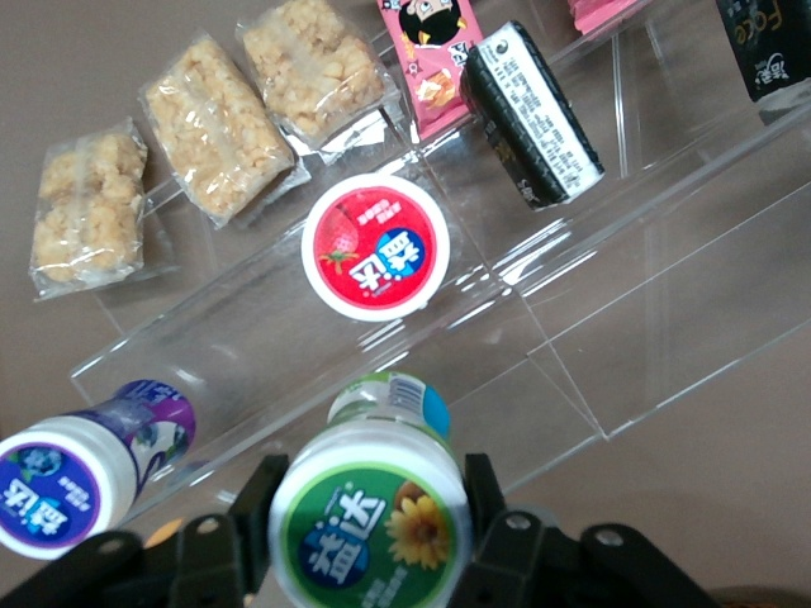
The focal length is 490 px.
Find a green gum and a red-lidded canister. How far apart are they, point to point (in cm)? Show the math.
Green gum: at (366, 525), depth ≈ 12.2 cm
Red-lidded canister: at (374, 247), depth ≈ 17.9 cm
Difference in the image plane ≈ 7.6 cm
Depth difference = 17.9 - 12.2 = 5.7 cm
Total distance = √(difference in the image plane² + depth difference²) = √(7.6² + 5.7²) = 9.5 cm
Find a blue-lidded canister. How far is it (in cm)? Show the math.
Position in the image: (57, 487)
Opposite edges: (66, 414), (119, 522)
Size in pixels = √((119 - 66)² + (522 - 414)²) = 120 px
Real size ≈ 5.0 cm
Distance from the camera = focal length · real size / size in pixels = 490 · 5.0 / 120 = 20.4 cm
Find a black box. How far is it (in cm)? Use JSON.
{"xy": [766, 44], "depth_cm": 21.6}
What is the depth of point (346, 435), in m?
0.129
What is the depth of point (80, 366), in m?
0.364
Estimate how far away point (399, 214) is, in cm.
17.8
